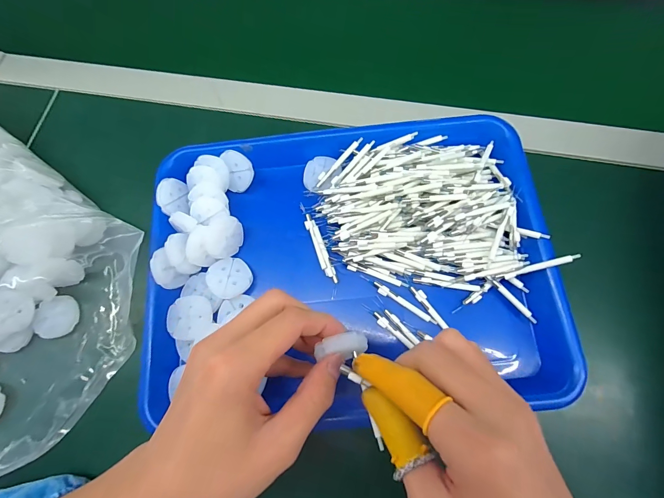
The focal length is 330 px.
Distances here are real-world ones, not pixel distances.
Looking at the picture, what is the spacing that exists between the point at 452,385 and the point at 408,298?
11.3cm

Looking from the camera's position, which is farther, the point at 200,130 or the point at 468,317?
the point at 200,130

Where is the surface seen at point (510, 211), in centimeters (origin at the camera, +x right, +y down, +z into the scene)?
(14.7, -3.1, 27.2)

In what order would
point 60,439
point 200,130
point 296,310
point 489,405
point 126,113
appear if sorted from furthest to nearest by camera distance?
point 200,130, point 126,113, point 60,439, point 296,310, point 489,405

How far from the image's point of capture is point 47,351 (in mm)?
291

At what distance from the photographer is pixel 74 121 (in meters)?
0.376

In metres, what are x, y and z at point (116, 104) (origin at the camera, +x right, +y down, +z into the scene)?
(-0.259, -0.174, 0.397)

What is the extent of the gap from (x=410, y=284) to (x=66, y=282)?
0.304 m

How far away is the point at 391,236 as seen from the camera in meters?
0.273

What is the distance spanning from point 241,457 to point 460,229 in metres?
0.222

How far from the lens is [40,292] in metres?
0.285

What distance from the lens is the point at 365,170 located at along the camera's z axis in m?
0.293

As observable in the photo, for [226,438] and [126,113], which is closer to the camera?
[226,438]

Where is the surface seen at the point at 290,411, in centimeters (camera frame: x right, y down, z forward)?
(-2.3, 9.2, 18.7)

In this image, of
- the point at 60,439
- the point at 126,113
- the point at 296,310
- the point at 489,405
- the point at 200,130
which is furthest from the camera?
the point at 200,130

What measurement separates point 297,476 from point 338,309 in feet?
0.511

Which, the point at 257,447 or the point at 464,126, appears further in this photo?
the point at 464,126

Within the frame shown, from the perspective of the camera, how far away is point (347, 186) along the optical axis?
28.7 cm

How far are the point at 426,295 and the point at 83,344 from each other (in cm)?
30.1

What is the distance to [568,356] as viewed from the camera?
24.6cm

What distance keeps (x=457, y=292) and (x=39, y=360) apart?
368 mm

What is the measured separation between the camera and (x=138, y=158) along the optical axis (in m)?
0.431

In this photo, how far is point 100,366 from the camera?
278 mm
